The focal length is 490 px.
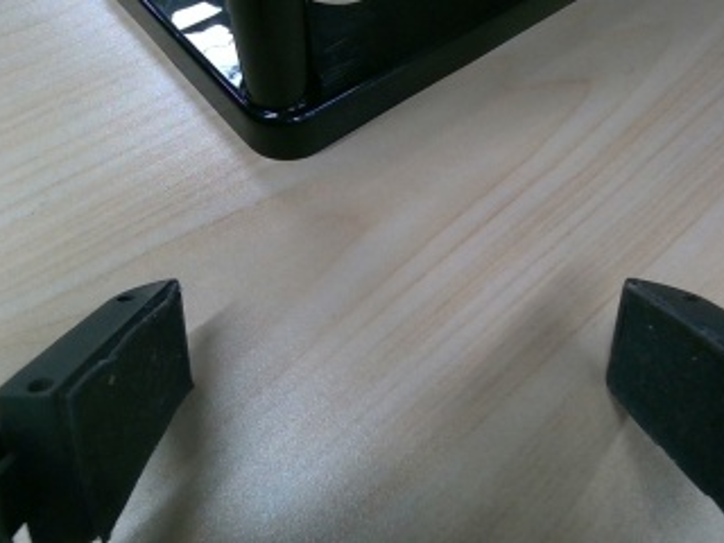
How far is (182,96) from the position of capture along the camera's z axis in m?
0.134

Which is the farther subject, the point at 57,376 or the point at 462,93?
the point at 462,93

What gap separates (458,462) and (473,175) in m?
0.069

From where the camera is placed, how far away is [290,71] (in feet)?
0.359

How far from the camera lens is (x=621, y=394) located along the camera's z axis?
90 mm

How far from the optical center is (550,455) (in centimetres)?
9.5

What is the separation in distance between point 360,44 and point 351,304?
2.74 inches

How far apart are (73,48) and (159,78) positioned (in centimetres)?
3.0

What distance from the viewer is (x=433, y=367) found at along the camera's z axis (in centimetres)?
10.2

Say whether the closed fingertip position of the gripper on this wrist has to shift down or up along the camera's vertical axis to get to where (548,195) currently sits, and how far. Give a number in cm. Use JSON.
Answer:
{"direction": "up", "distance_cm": 2.6}

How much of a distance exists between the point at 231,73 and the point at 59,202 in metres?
0.053

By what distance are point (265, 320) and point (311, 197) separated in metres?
0.033

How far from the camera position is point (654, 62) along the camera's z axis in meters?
0.146

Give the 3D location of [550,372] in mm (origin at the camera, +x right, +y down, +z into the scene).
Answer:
(39, 21, 102)

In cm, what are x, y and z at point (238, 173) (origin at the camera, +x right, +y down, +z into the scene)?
(-3.1, -2.5, 12.3)

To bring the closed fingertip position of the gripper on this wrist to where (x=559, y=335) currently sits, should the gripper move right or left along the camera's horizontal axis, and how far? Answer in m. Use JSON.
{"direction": "right", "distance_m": 0.035}

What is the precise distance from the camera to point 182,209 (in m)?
0.118

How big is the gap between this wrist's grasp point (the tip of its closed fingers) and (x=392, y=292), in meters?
0.005

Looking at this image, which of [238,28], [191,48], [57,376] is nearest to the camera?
[57,376]

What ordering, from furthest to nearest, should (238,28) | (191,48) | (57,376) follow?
(191,48) → (238,28) → (57,376)

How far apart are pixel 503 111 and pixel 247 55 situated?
7.0cm

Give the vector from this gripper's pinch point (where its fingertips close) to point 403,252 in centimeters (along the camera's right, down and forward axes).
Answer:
(0.2, -1.2, 0.0)

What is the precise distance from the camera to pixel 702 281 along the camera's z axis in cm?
11.3

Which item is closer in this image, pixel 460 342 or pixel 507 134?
pixel 460 342

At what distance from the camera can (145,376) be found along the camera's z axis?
0.073m

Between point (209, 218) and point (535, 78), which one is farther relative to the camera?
point (535, 78)

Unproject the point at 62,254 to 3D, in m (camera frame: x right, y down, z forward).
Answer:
(-0.069, -0.004, 0.111)
